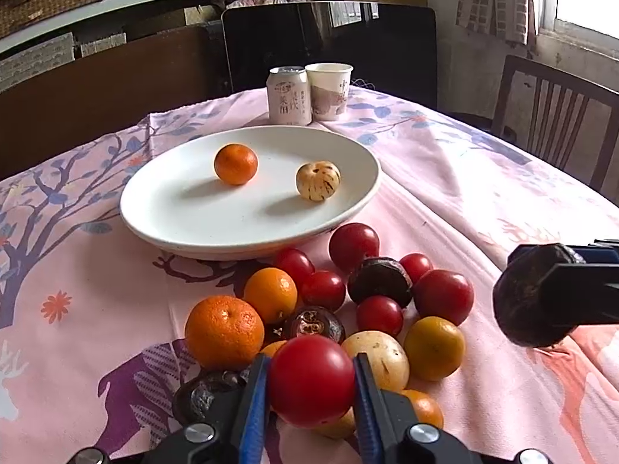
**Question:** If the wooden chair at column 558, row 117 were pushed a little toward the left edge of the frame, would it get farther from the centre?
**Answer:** No.

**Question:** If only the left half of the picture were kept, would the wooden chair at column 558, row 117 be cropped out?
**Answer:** Yes.

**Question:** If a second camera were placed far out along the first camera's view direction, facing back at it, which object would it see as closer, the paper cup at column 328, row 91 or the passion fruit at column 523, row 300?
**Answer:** The paper cup.

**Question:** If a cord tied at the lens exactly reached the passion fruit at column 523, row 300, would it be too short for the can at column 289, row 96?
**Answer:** Yes.

